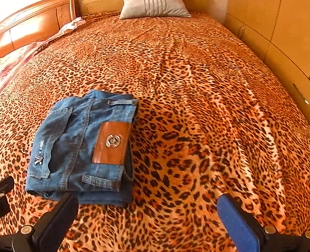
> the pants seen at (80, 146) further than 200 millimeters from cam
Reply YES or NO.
YES
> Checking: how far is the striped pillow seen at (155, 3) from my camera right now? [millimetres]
1006 millimeters
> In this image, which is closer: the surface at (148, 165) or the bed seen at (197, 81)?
The surface at (148, 165)
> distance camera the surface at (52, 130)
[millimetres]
271 millimeters
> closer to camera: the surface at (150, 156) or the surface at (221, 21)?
The surface at (150, 156)
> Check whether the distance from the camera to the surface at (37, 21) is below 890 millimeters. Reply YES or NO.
NO
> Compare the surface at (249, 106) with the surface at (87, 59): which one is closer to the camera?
The surface at (249, 106)
